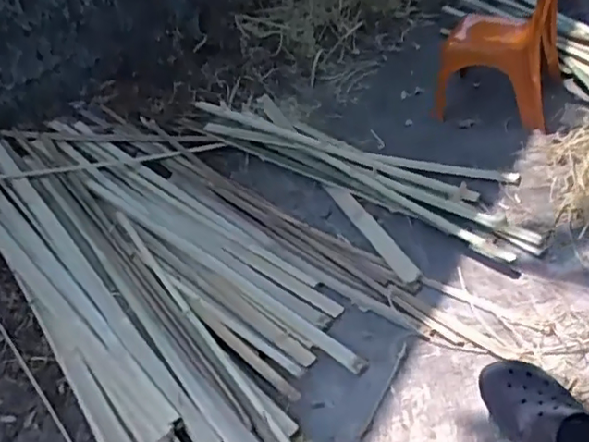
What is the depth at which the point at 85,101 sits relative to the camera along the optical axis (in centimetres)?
185.8

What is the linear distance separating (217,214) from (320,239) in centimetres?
25.8

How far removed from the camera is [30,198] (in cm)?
140.1

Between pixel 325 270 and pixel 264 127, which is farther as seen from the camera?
pixel 264 127

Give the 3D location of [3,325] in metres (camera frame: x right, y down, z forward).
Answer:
(-0.561, 0.202, 1.202)

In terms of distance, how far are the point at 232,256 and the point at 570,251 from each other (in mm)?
703

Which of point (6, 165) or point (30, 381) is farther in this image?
point (6, 165)

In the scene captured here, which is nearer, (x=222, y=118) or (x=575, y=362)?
(x=575, y=362)

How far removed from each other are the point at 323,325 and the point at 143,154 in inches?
29.63

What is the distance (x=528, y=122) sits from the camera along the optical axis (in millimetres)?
1558

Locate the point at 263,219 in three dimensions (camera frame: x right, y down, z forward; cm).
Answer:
(-7.2, -0.4, 140.6)

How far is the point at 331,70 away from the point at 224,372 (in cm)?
132.7

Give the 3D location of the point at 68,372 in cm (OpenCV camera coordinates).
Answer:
(-39.9, 26.8, 109.9)

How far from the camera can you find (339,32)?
2.160 metres

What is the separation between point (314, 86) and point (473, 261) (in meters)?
1.012

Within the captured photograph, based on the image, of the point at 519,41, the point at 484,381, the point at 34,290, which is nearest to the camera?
the point at 484,381

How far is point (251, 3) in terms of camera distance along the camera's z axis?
2267 mm

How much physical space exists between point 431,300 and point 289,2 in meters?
1.589

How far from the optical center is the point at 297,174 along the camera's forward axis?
155.8 cm

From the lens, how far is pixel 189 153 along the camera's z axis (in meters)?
1.633

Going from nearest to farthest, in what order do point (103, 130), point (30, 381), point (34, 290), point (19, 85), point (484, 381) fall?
point (484, 381) < point (30, 381) < point (34, 290) < point (103, 130) < point (19, 85)

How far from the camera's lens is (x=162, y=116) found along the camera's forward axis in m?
1.778

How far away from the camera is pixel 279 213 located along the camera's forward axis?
142.5cm
